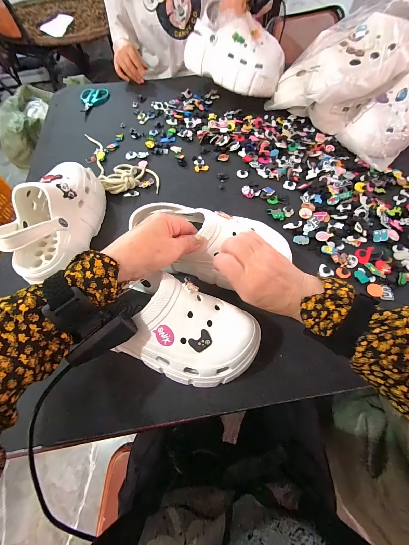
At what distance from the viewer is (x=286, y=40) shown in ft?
4.263

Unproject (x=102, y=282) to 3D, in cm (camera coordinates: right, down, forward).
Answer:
(-9.6, 1.0, 22.1)

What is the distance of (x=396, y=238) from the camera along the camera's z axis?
42.6cm

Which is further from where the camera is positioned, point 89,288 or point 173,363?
point 173,363

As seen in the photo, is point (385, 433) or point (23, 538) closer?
point (385, 433)

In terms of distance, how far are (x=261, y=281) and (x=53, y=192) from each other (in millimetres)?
349

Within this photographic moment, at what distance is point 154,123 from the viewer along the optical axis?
0.657 m

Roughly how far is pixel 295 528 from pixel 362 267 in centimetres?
36.2

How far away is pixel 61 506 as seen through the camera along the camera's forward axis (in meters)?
0.875

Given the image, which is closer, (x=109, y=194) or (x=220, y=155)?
(x=109, y=194)

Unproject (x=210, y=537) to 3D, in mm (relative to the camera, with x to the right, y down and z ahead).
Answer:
(5, 246, 216)

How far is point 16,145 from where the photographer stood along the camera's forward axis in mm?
854

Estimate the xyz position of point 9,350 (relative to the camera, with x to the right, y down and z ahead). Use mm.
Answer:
(-165, 66, 197)

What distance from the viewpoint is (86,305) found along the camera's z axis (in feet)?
0.759

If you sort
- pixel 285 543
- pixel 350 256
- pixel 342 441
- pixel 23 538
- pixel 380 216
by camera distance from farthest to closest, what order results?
1. pixel 23 538
2. pixel 342 441
3. pixel 380 216
4. pixel 350 256
5. pixel 285 543

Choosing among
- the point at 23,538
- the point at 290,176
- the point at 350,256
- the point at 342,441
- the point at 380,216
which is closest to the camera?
the point at 350,256

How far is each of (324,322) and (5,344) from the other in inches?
11.87

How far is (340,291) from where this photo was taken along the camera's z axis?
0.252 meters

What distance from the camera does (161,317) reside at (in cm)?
26.9

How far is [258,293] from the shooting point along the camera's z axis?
263 millimetres

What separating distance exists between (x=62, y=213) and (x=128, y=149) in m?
0.309

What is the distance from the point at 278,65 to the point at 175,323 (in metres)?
0.721

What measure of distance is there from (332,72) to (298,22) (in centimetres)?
122.9
